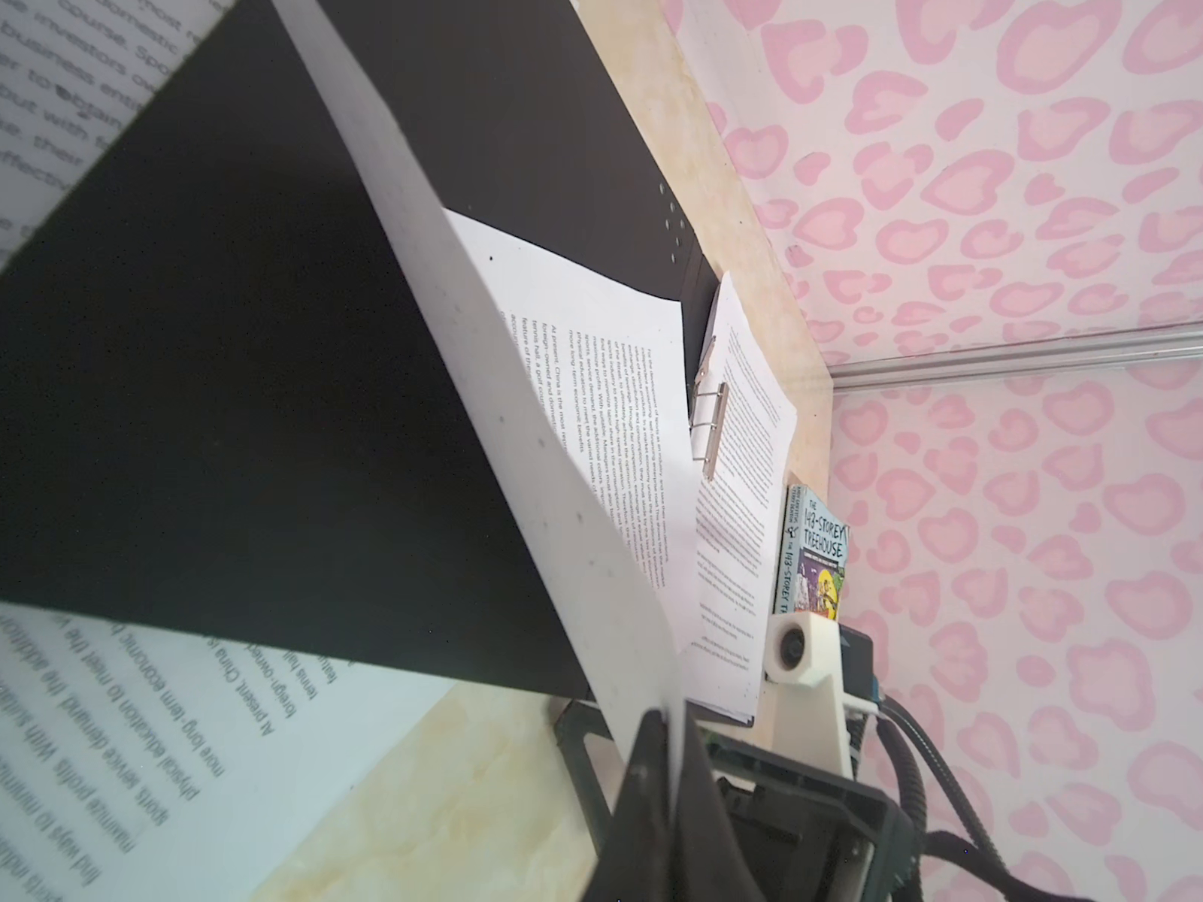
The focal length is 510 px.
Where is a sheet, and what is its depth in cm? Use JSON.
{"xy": [739, 502], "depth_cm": 44.2}
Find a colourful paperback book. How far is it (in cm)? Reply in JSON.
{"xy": [814, 534], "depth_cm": 57.5}
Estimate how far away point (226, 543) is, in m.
0.136
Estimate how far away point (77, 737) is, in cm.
11.4
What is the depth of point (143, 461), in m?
0.123
